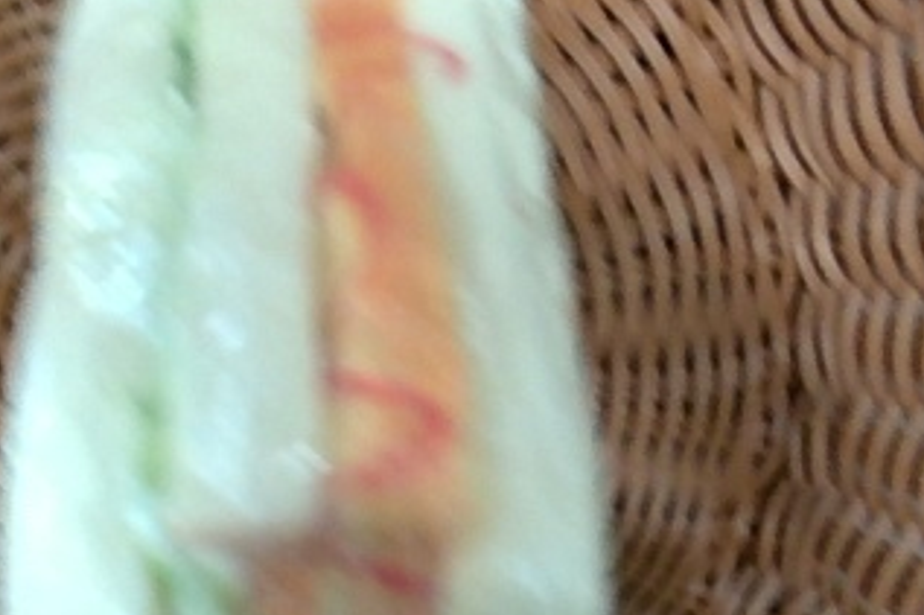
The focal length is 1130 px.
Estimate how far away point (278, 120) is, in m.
0.123
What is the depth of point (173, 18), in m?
0.128
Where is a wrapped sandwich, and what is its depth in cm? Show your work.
Position in the image: (298, 266)
Edges: (29, 282), (568, 250)
Size in pixels = √((568 - 29)² + (282 - 250)²) = 540 px
Actual size ≈ 6.0 cm
Depth = focal length × actual size / size in pixels = 1130 × 6.0 / 540 = 12.6 cm
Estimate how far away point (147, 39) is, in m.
0.127
